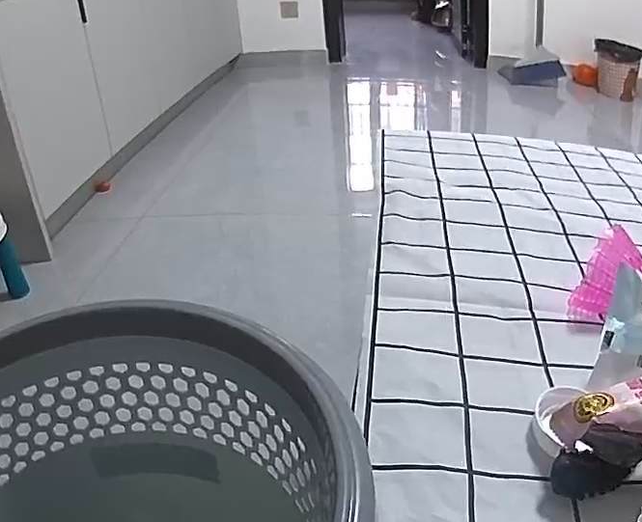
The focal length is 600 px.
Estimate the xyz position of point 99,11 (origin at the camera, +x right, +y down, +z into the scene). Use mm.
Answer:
(-607, -769, 1550)

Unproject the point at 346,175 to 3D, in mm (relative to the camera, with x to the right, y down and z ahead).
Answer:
(74, -250, 1699)

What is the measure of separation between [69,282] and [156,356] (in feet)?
3.446

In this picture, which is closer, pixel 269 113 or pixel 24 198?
pixel 24 198

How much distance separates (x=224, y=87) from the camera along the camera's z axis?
267.3 centimetres

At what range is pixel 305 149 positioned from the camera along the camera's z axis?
1.895 metres

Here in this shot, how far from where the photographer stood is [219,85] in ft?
8.894

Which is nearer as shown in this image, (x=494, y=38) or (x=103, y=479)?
(x=103, y=479)

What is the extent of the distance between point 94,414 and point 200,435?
6.9cm

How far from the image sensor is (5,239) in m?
1.170

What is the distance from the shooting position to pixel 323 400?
9.57 inches

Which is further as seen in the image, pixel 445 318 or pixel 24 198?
pixel 24 198

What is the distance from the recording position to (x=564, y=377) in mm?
288

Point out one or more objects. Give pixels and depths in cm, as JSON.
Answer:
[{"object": "grey perforated basket", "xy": [339, 444], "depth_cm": 22.3}, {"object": "white checked cloth", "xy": [457, 305], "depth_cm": 34.3}]

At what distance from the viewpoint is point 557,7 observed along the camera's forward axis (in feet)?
8.705

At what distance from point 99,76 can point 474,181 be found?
4.622 feet

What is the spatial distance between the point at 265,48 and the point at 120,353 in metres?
3.024

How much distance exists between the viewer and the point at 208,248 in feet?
4.413
